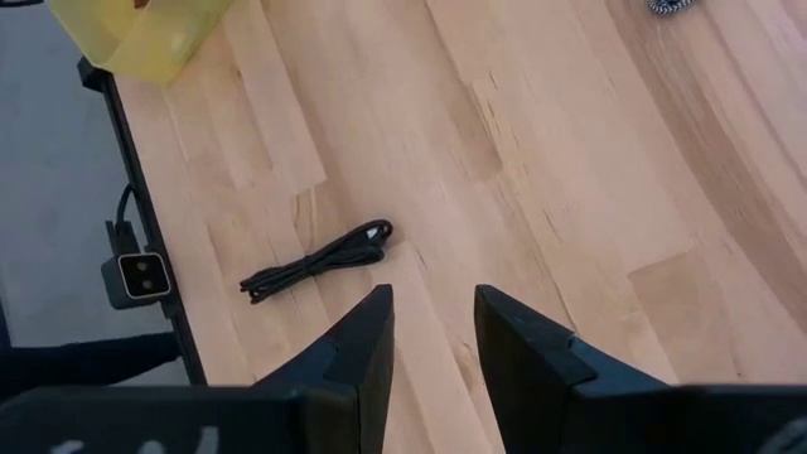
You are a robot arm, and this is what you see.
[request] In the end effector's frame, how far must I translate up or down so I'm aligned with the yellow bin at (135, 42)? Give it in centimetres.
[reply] 8.7 centimetres up
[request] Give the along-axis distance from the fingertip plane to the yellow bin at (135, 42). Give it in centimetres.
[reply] 30.4 centimetres
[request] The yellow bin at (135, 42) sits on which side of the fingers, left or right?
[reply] Left
